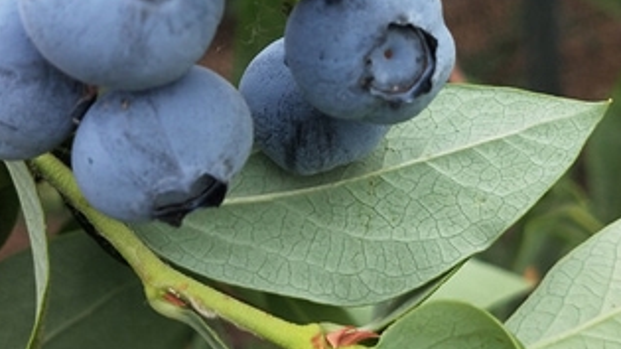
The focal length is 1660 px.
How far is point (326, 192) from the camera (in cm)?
16.7
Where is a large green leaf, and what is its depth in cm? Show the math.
Location: (387, 200)
Endpoints: (186, 267), (600, 117)
Span in pixels = √((600 - 186)² + (267 - 117)²) = 440 px
True span ≈ 4.4 cm
Depth = focal length × true span / span in pixels = 1660 × 4.4 / 440 = 16.6 cm
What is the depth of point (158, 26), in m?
0.136
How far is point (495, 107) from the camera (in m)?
0.171
